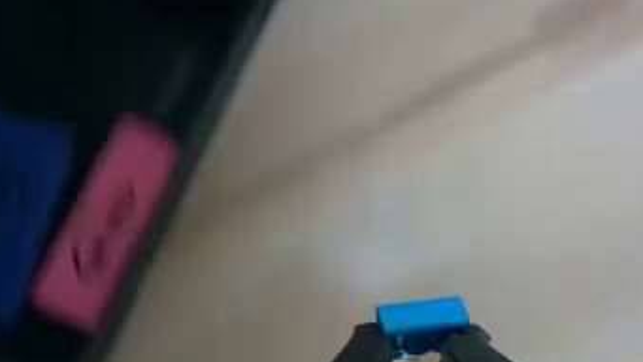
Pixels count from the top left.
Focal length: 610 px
* **the small blue block at column 421, row 317 long side (inches):** 0.6
* **the organizer at column 164, row 89 vs the small blue block at column 421, row 317 closest:** small blue block
